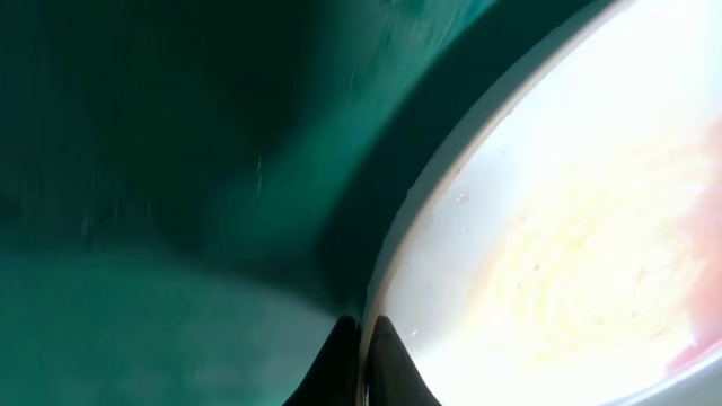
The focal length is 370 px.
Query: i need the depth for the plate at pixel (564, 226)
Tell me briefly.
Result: The z-distance from the camera to the plate at pixel (564, 226) is 3.8 inches.
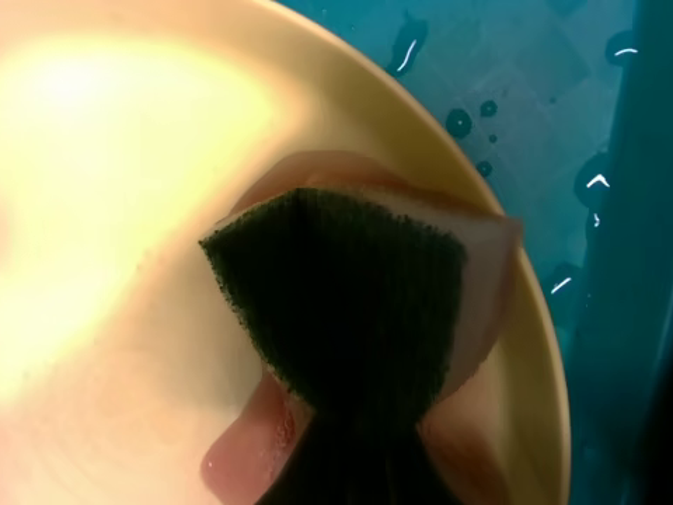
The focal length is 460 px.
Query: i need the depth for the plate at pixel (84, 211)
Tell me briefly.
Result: The z-distance from the camera to the plate at pixel (84, 211) is 4.2 inches.
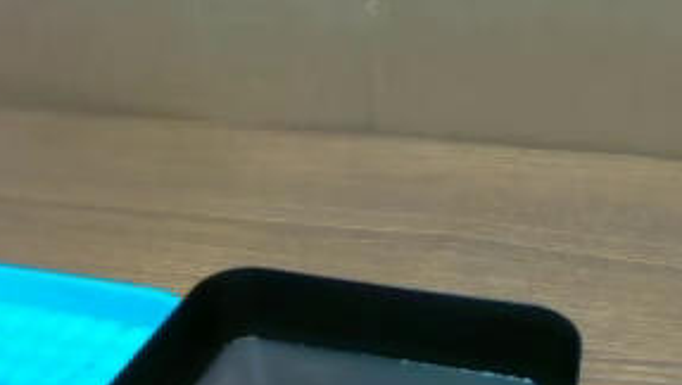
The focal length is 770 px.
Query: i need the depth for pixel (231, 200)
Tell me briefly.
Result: The z-distance from the camera to pixel (231, 200) is 21.9 inches.
